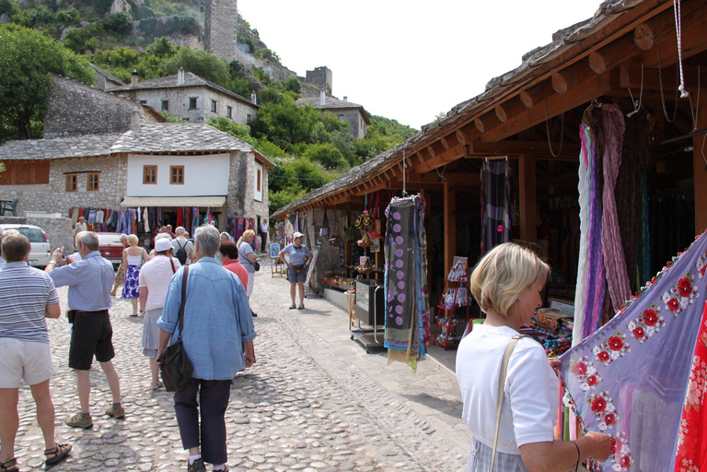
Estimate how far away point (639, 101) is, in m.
3.055
